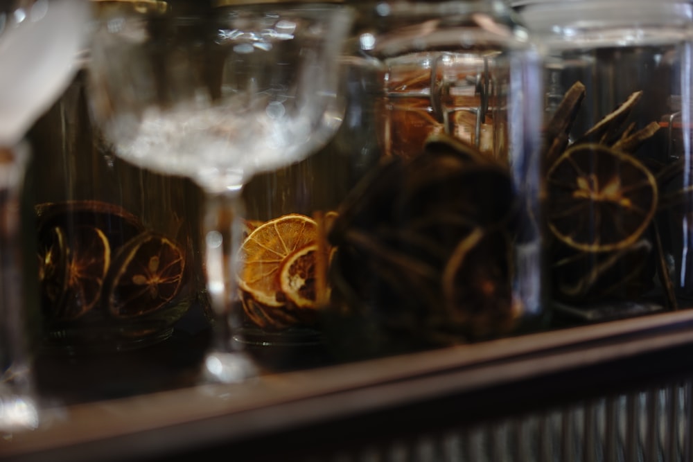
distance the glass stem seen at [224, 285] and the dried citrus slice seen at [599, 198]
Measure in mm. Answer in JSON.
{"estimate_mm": 173}

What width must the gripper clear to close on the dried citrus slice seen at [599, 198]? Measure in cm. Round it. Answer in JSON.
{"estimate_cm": 5}

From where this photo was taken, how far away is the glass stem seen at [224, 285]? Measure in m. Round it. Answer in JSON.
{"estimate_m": 0.50}

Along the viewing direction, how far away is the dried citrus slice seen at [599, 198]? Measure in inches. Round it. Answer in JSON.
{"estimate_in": 22}

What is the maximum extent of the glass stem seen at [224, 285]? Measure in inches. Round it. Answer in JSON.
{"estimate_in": 3}

